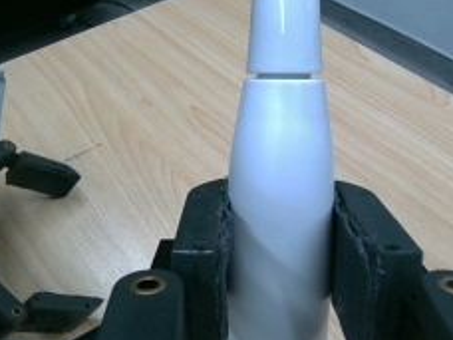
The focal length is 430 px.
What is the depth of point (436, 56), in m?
1.338
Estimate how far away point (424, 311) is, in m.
0.066
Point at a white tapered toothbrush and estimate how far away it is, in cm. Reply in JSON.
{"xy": [281, 249], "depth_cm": 8.6}
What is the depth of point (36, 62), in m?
0.396
